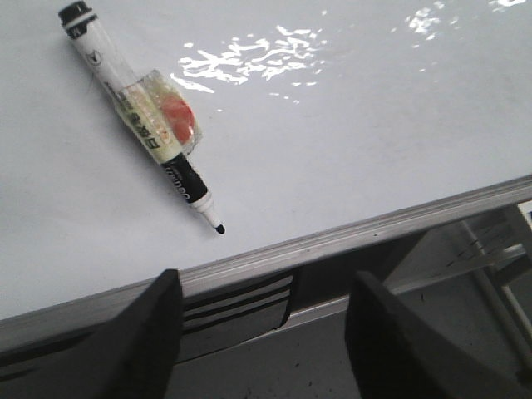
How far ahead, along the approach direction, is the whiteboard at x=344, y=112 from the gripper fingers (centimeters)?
approximately 15.2 cm
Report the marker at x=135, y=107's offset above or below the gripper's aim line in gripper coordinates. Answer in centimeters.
3.8 cm up
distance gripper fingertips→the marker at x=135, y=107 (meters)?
approximately 0.118 m
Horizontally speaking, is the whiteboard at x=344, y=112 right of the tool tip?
yes
